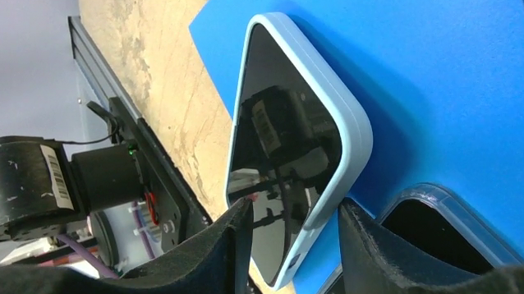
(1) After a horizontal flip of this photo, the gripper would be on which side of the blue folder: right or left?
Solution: right
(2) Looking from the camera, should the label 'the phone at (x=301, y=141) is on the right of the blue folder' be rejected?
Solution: yes
